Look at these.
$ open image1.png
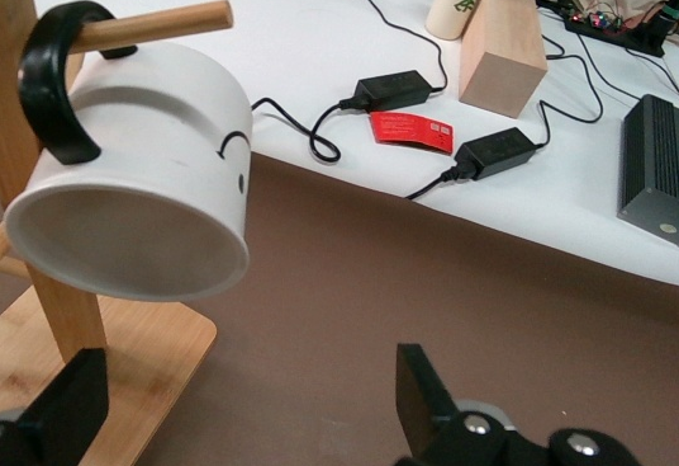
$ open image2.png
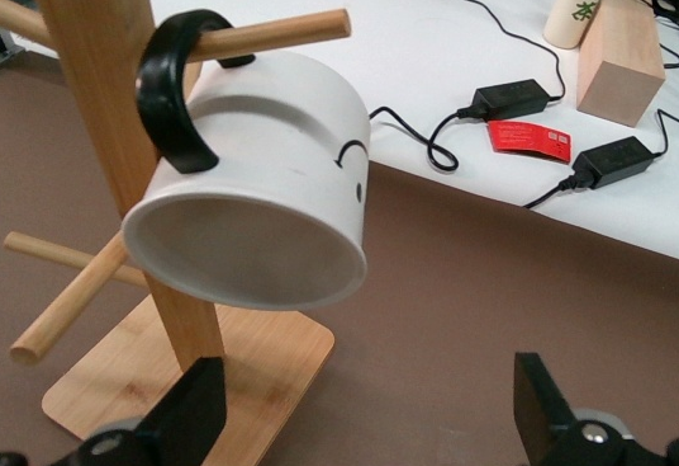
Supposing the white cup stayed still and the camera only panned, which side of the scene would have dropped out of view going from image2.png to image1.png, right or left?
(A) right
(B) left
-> B
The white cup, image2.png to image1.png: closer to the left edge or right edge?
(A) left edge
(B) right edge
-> A
